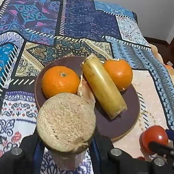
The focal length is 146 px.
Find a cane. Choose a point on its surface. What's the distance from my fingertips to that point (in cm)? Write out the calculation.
Where the fingertips would meet: pixel (67, 125), depth ~ 13.1 cm
Cane: pixel (66, 122), depth ~ 9.4 cm
Forward = object depth - fingertip depth = 9.4 - 13.1 = -3.7 cm
Right of the fingertips ~ -0.1 cm
Down from the fingertips ~ -1.2 cm
Distance = sqrt(forward**2 + right**2 + down**2) = sqrt((-3.7)**2 + (-0.1)**2 + (-1.2)**2) = 3.9 cm
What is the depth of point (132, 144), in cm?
21.6
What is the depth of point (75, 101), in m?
0.10
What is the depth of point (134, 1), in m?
1.25
